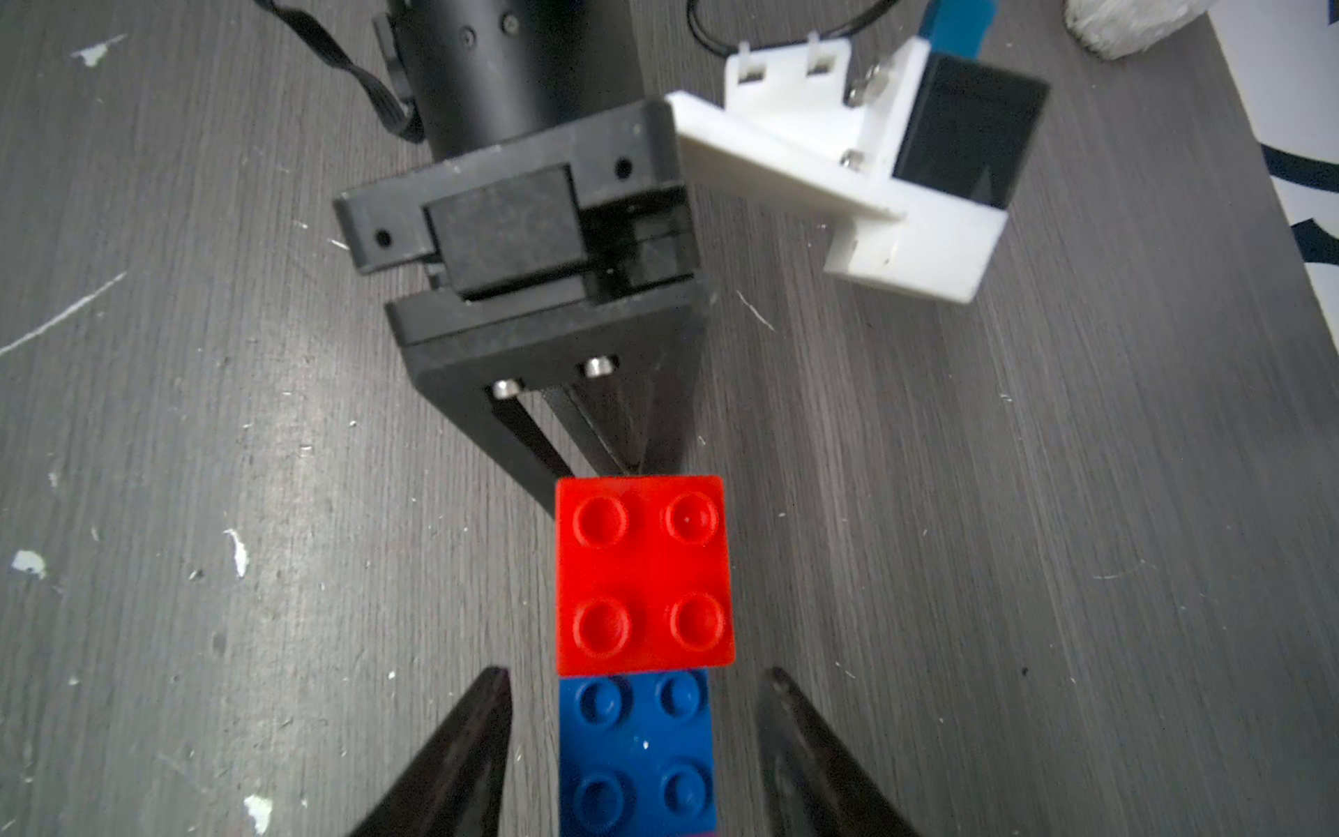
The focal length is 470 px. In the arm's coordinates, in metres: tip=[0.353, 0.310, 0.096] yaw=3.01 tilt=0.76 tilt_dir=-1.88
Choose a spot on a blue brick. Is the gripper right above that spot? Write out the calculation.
Blue brick: pixel (634, 722)
Where the gripper would land: (653, 689)
Offset right in the image ~ -0.004 m
Offset up in the image ~ -0.006 m
Image right, in the arm's axes = (cos(yaw), sin(yaw)) = (cos(3.01), sin(3.01)) = (-0.991, 0.131)
Image up, in the arm's axes = (-sin(yaw), cos(yaw)) = (-0.131, -0.991)
Move = offset right * image right + offset up * image up = -0.004 * (-0.991, 0.131) + (-0.006) * (-0.131, -0.991) = (0.005, 0.005) m
Target = tip + move = (0.353, 0.310) + (0.005, 0.005) = (0.358, 0.315) m
Length of the move = sqrt(0.005**2 + 0.005**2) = 0.007 m
Lined up (within 0.02 m)? 0.007 < 0.02, so yes
